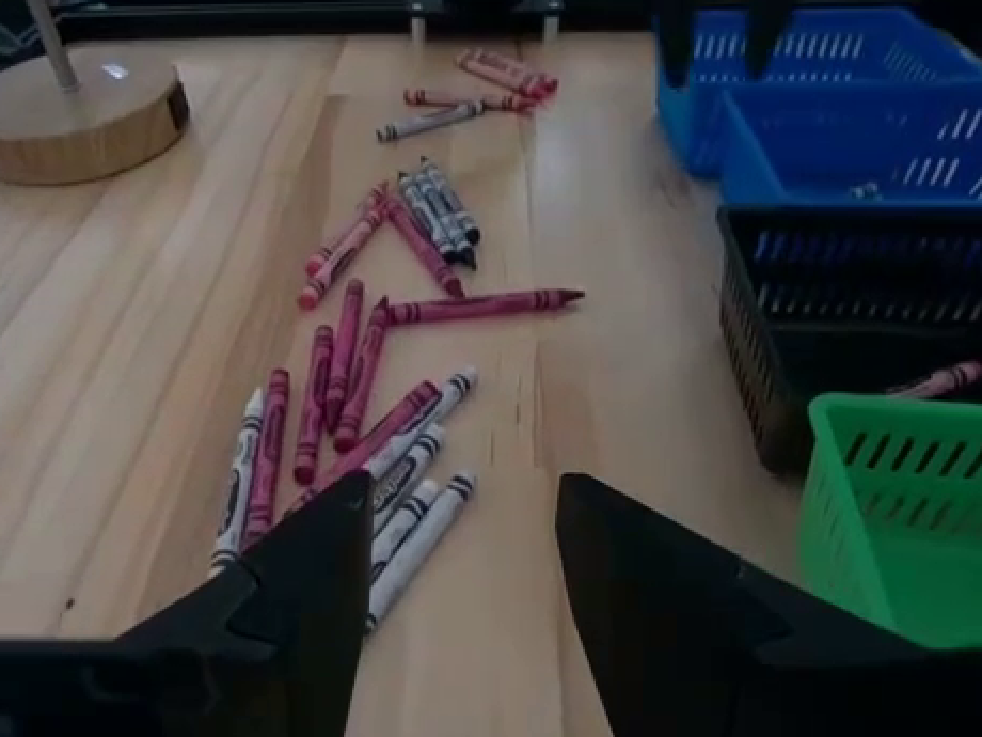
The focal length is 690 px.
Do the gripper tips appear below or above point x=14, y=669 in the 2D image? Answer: The gripper tips appear above point x=14, y=669 in the 2D image.
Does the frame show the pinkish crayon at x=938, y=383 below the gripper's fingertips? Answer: No.
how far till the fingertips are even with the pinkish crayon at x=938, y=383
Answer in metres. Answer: About 0.162 m along the axis.
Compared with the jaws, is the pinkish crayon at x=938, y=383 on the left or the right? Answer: Pretty sure it's right.
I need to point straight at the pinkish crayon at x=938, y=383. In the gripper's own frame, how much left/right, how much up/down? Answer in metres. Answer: Move 0.201 m right and 0.036 m down.
